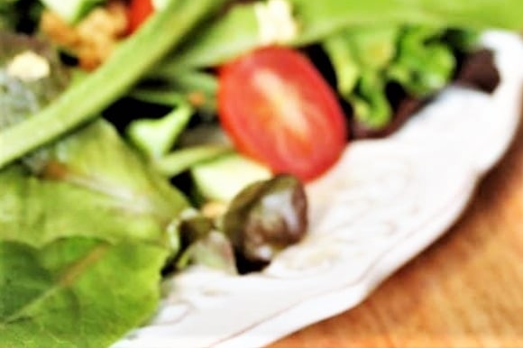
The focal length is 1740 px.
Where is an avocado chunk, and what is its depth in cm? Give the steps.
Pixel: (227, 177)
Edges: (194, 183), (269, 169)
Span in the image = √((269 - 194)² + (183 - 169)²) = 76 px
Real span ≈ 1.7 cm
Distance = focal length · real span / span in the image = 1740 · 1.7 / 76 = 38.9 cm
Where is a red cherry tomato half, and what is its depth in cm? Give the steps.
Pixel: (281, 112)
Edges: (232, 62), (333, 164)
Span in the image = √((333 - 232)² + (164 - 62)²) = 144 px
Real span ≈ 3.2 cm
Distance = focal length · real span / span in the image = 1740 · 3.2 / 144 = 38.7 cm
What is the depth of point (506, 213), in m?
0.379
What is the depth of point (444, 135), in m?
0.392
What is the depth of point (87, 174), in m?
0.365
